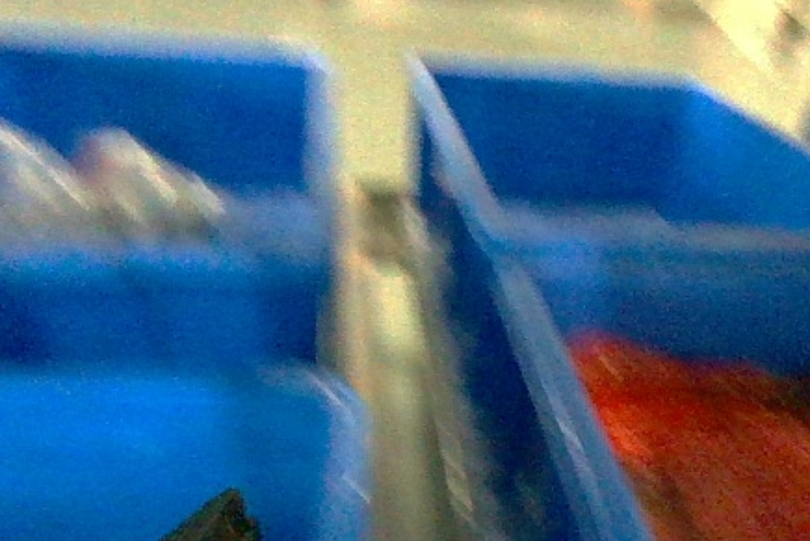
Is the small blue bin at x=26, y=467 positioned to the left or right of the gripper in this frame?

Left, as far as I can tell.

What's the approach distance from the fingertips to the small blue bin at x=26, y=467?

About 164 millimetres, forward only.

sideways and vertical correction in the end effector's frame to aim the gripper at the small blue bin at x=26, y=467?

You'd move 201 millimetres to the left and 130 millimetres down.

